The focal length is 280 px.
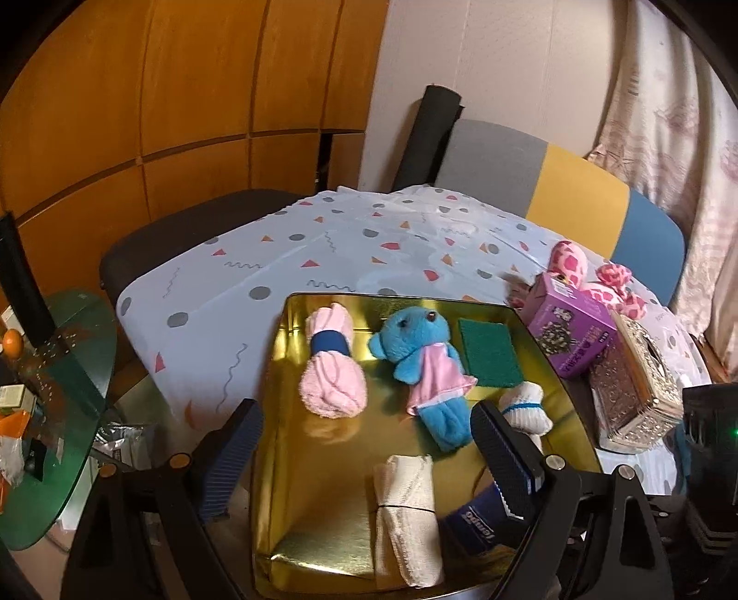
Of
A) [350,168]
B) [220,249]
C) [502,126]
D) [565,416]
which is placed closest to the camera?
[565,416]

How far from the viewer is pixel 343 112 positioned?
103.1 centimetres

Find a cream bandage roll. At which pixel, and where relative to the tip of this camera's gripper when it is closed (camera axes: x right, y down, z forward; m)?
[406,512], offset (0.027, 0.094, 0.030)

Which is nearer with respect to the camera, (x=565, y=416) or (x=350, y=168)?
(x=565, y=416)

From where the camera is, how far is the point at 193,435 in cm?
22.2

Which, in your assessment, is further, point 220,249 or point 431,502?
point 220,249

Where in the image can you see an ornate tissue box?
(641,393)

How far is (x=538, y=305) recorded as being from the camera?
29.3cm

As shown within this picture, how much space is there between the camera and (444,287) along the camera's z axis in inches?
16.84

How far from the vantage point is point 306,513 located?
177 mm

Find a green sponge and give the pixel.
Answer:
(491,353)

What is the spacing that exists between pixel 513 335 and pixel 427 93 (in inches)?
46.56

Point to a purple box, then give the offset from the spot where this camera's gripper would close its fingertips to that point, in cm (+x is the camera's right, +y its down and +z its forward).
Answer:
(572, 332), offset (25.1, -2.2, 14.8)

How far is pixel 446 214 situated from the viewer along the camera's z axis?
2.196 feet

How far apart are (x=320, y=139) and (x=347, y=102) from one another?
25.7 cm

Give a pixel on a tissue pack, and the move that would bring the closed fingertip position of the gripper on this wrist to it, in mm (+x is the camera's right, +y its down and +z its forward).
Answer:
[475, 521], offset (75, 101, 17)

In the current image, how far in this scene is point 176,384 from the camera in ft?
0.817

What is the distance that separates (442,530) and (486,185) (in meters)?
1.073

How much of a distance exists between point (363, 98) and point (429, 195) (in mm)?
786

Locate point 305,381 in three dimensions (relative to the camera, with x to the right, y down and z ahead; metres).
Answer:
(-0.049, 0.048, 0.223)

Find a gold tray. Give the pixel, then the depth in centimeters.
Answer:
[323,507], 18.4 centimeters

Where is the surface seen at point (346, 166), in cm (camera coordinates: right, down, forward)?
(-9.7, -77.2, 125.7)

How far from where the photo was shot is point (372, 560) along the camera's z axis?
153mm
